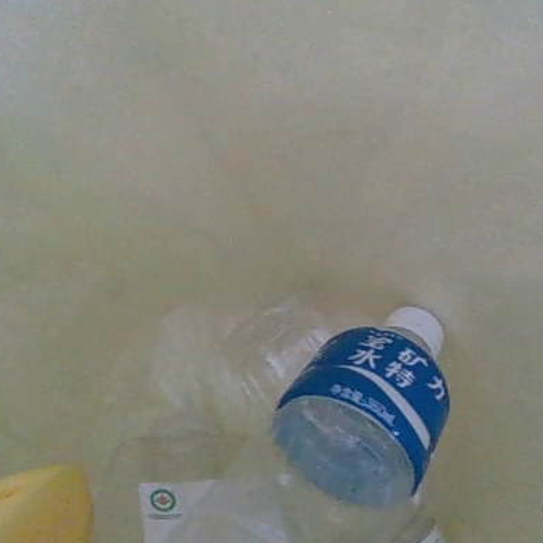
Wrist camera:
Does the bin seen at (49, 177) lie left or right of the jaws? left
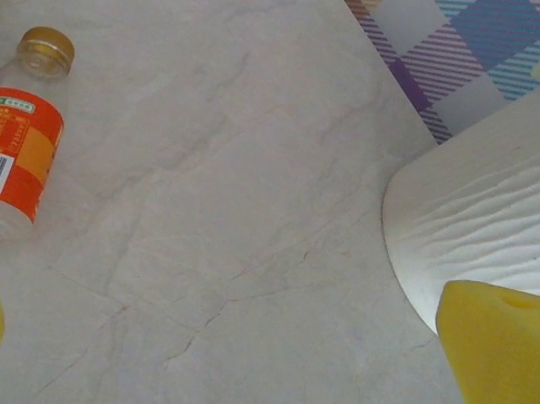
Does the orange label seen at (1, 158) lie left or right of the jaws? left
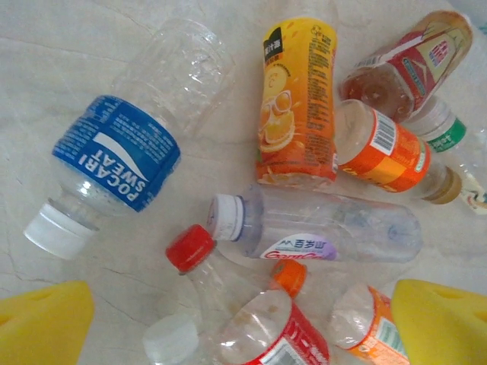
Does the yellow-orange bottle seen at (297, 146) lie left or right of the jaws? right
